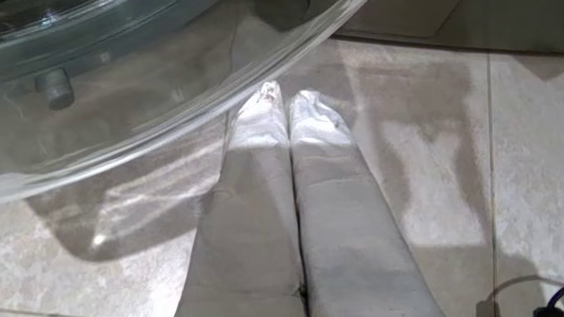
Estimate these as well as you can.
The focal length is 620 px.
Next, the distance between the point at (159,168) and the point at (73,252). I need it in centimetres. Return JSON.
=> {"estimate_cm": 14.5}
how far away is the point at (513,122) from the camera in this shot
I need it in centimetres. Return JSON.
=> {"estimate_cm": 82.9}
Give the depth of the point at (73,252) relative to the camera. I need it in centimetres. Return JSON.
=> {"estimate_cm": 71.8}
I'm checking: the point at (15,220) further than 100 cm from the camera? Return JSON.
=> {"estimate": false}
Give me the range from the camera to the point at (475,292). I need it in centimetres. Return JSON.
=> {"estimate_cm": 75.6}
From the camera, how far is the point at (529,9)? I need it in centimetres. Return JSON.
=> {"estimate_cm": 73.8}
